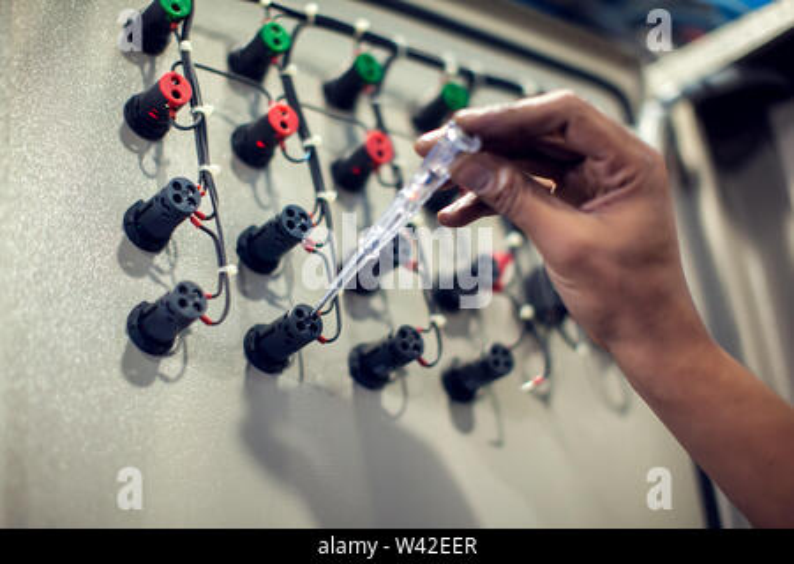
The direct distance between the black terminal connector at pixel (164, 318) and the clear plastic probe body at pixel (406, 203) works out to 147 millimeters.
The real-world width of the black terminal connector at pixel (164, 318) is close to 24 millimeters.
The estimated width of the clear plastic probe body is 14 millimeters.
From the lens, the black terminal connector at pixel (164, 318) is about 586 millimeters away.
